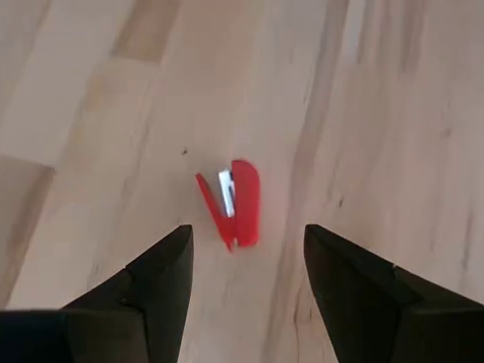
What's the approach-axis offset to the small red staple remover at (237,224) from the fingertips? (in cm) Return JSON. Answer: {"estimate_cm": 3.6}
Is the robot's tool lined up with the small red staple remover at (237,224), allowing 3 cm of error? Return JSON. Answer: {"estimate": true}
